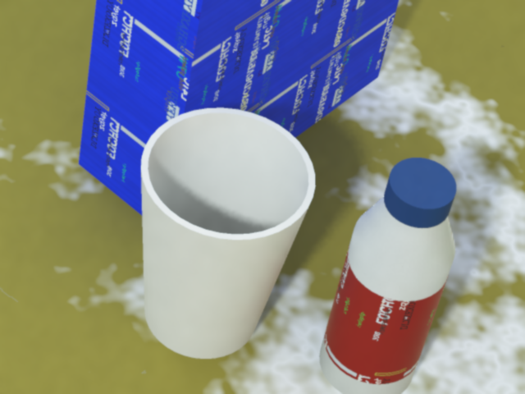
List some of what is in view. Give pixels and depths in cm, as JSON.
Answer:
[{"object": "bottle", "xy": [391, 282], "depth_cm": 84.9}]

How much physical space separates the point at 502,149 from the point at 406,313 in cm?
20.4

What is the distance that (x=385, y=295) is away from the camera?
33.72 inches

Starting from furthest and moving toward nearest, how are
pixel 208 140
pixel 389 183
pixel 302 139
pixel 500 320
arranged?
pixel 302 139
pixel 500 320
pixel 208 140
pixel 389 183

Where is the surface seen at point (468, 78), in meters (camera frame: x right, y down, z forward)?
(0.116, -0.067, 1.074)

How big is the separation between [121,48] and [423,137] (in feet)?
0.677

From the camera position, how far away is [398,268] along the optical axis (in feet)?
2.770

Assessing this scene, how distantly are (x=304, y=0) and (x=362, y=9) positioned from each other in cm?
6.8

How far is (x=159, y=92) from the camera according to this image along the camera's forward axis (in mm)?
905

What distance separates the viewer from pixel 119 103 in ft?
3.063

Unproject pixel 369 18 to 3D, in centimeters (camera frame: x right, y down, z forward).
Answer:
(5.6, -9.4, 100.3)

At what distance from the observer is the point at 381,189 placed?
100.9 centimetres

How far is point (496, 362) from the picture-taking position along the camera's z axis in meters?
0.944

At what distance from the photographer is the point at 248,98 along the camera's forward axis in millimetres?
946

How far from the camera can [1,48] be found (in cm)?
103.7

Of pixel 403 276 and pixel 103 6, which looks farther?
pixel 103 6

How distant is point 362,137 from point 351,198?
0.045 m

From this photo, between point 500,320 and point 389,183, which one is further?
point 500,320
